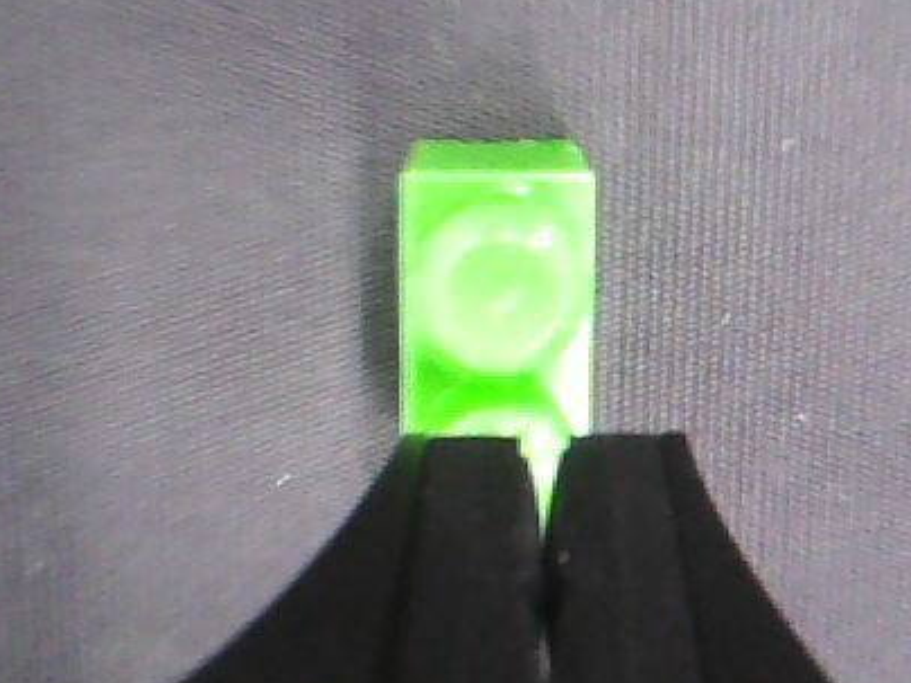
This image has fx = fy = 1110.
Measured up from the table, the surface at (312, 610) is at 0.127 m.
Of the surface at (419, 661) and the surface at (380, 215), the surface at (380, 215) is lower.
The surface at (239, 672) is 0.134 m above the table.
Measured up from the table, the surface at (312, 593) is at 0.125 m.
